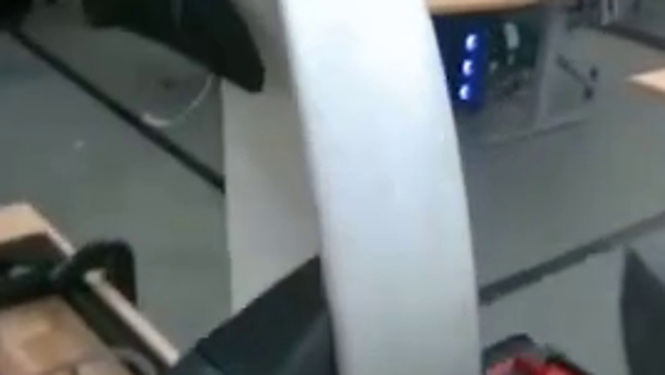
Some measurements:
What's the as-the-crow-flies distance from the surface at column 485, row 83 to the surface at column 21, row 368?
308 centimetres

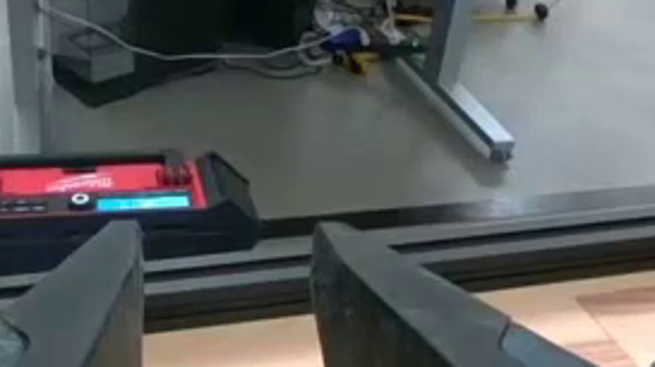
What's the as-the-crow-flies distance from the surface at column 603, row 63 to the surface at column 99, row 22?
160 centimetres

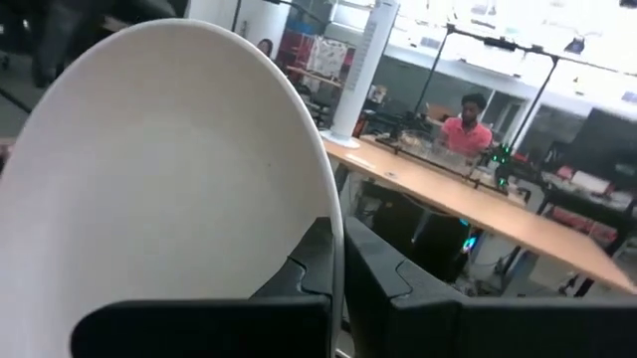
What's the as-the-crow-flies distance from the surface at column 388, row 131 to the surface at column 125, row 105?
278 centimetres

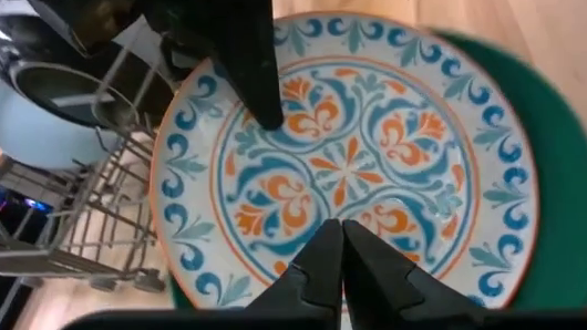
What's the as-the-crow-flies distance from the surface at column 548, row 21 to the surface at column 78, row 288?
55 centimetres

